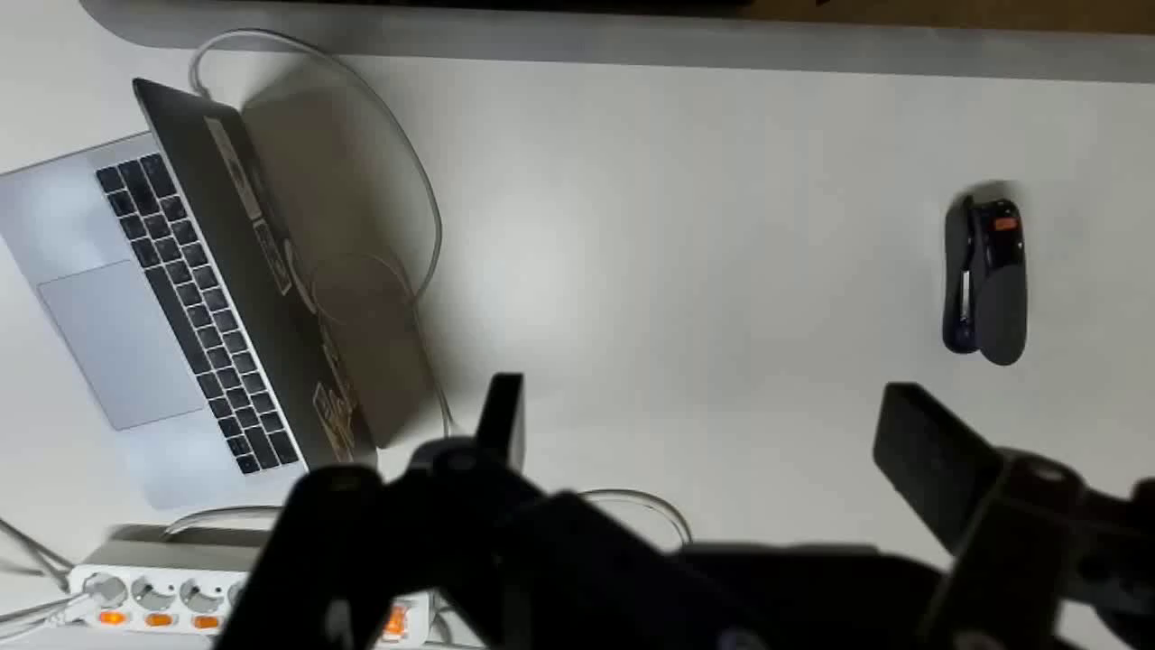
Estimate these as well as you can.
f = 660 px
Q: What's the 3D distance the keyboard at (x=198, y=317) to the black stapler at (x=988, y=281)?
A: 24.5 in
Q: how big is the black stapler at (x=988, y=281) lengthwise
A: 4.8 in
